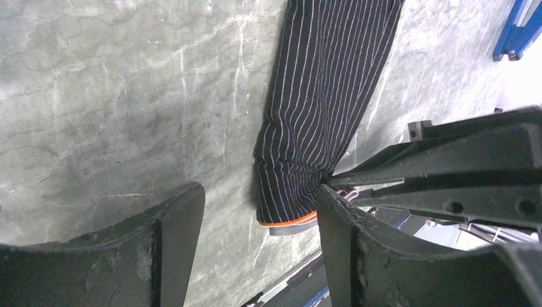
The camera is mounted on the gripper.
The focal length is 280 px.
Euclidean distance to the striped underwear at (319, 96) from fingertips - 7.6 centimetres
